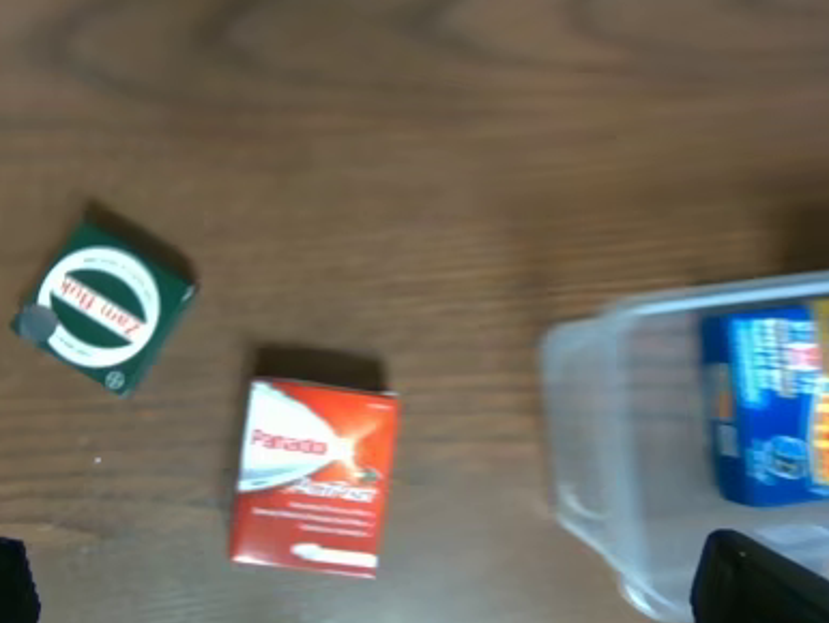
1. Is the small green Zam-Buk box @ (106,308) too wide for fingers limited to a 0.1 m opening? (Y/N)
N.
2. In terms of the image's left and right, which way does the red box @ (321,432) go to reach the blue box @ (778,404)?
right
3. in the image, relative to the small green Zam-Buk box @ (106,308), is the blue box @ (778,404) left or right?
right
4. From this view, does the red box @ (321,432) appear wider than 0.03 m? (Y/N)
Y.
